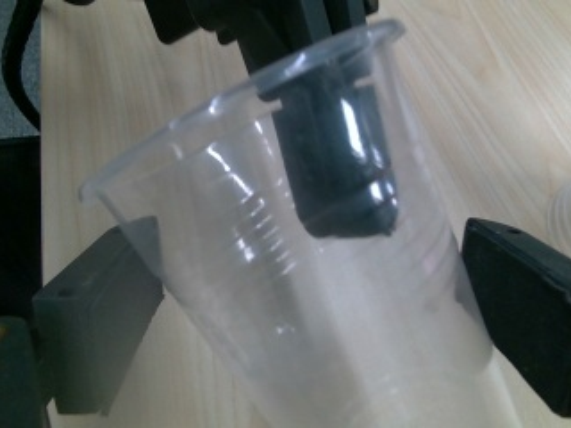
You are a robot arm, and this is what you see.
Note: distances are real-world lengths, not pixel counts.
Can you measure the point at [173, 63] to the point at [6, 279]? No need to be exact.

about 16 centimeters

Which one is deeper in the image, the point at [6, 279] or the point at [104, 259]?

the point at [6, 279]

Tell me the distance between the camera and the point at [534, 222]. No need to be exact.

about 19 centimeters

